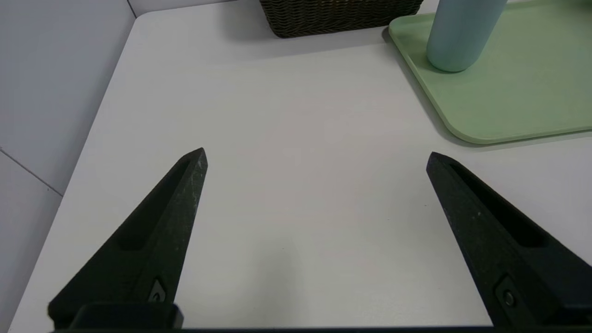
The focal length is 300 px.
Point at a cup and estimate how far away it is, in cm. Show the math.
Position in the image: (462, 32)
Endpoints: (432, 22), (488, 39)
Apparent size = √((488 − 432)² + (39 − 22)²) = 59 px
Physical size ≈ 6.7 cm
Distance from the camera = focal length × physical size / apparent size = 300 × 6.7 / 59 = 34.1 cm
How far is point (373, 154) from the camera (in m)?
0.324
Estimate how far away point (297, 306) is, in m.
0.236
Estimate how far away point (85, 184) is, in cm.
32.8
